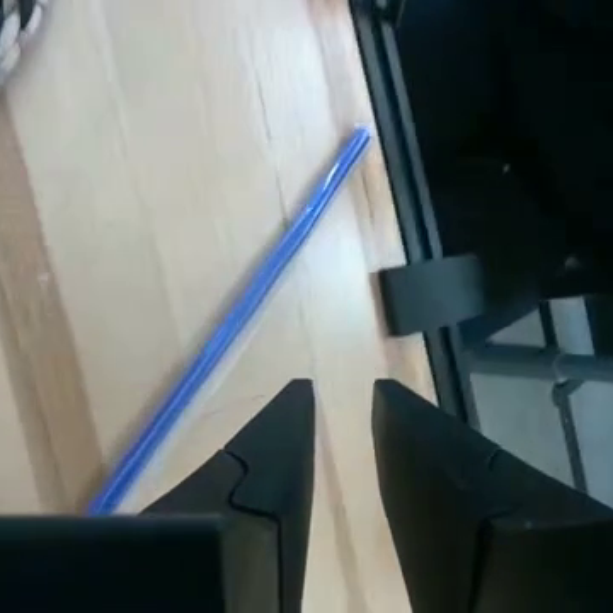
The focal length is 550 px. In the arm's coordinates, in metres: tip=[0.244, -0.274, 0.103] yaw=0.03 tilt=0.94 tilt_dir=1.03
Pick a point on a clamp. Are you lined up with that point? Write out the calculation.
Clamp: pixel (431, 293)
Where the gripper would land if lowered vertically: (199, 450)
Offset right in the image ≈ 0.083 m
Offset up in the image ≈ 0.064 m
Image right, in the arm's axes = (cos(yaw), sin(yaw)) = (cos(0.03), sin(0.03)) = (1.000, 0.030)
Image up, in the arm's axes = (-sin(yaw), cos(yaw)) = (-0.030, 1.000)
Move = offset right × image right + offset up × image up = 0.083 × (1.000, 0.030) + 0.064 × (-0.030, 1.000) = (0.081, 0.066) m
Target = tip + move = (0.244, -0.274) + (0.081, 0.066) = (0.325, -0.208) m
Distance to move = √(0.081² + 0.066²) = 0.104 m
Lined up (within 0.02 m)? 0.104 ≥ 0.02, so no
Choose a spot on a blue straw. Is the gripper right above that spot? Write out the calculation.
Blue straw: pixel (242, 324)
Where the gripper would land if lowered vertically: (199, 450)
Offset right in the image ≈ 0.008 m
Offset up in the image ≈ 0.038 m
Image right, in the arm's axes = (cos(yaw), sin(yaw)) = (cos(0.03), sin(0.03)) = (1.000, 0.030)
Image up, in the arm's axes = (-sin(yaw), cos(yaw)) = (-0.030, 1.000)
Move = offset right × image right + offset up × image up = 0.008 × (1.000, 0.030) + 0.038 × (-0.030, 1.000) = (0.007, 0.038) m
Target = tip + move = (0.244, -0.274) + (0.007, 0.038) = (0.251, -0.236) m
Distance to move = √(0.007² + 0.038²) = 0.039 m
Lined up (within 0.02 m)? 0.039 ≥ 0.02, so no
